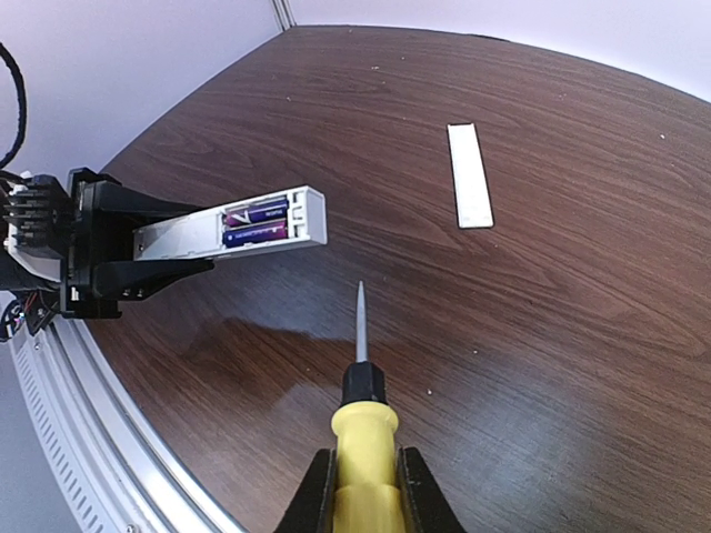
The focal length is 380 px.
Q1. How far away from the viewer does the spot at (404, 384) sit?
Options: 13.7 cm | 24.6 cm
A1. 24.6 cm

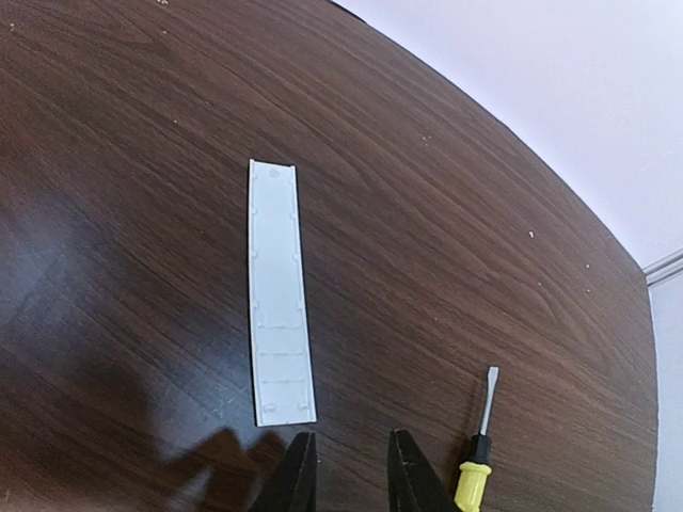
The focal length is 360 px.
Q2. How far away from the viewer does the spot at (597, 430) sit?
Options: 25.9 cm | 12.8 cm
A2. 25.9 cm

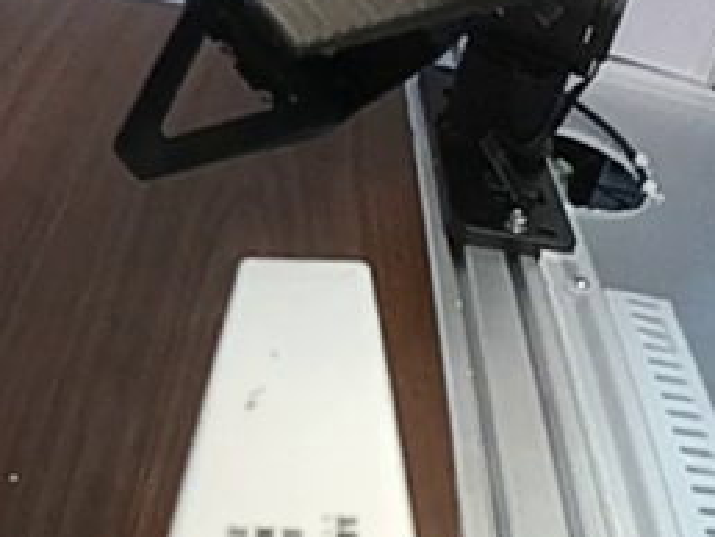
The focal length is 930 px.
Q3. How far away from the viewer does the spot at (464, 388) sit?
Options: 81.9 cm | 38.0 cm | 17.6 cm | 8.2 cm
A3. 38.0 cm

